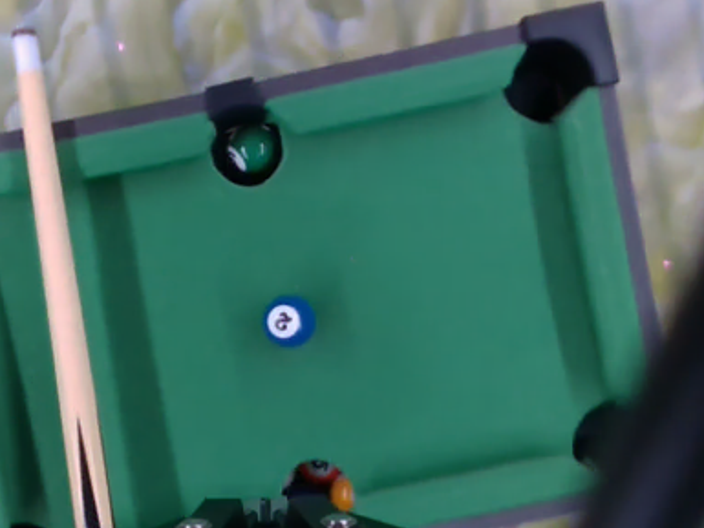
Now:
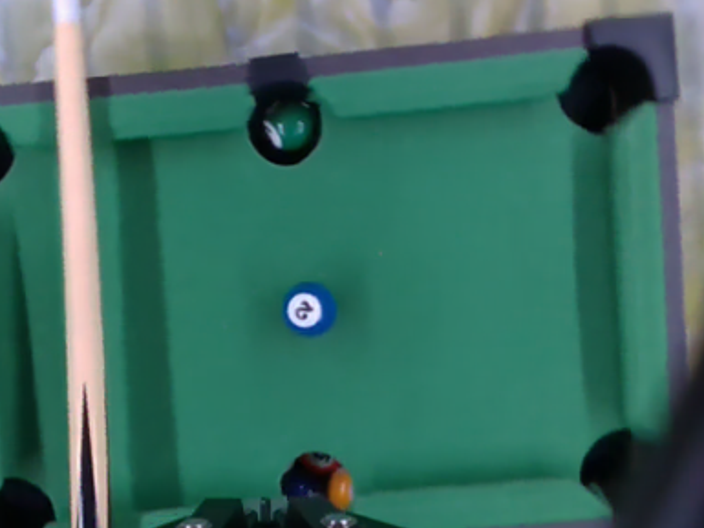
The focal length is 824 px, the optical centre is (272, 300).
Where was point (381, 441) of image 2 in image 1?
[370, 433]
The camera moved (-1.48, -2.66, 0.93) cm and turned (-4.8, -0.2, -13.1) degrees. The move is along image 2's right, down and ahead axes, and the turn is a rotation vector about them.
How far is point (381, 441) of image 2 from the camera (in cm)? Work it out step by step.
In image 1: (370, 433)
Lens distortion: small
With the camera's turn undone = (370, 433) rotated by (4.8, 0.2, 13.1) degrees = (347, 382)
Shift in y = 382 - 441 = -59 px
Pixels from centre = 382 - 300 = 82 px
Depth = (focal length × move down - pixels from centre × move ahead) / shift = (824 × (-2.66) - 82 × 0.93) / (-59) = (-2191.84 - 76.26) / (-59) = -2268.1 / (-59) = 38.4 cm
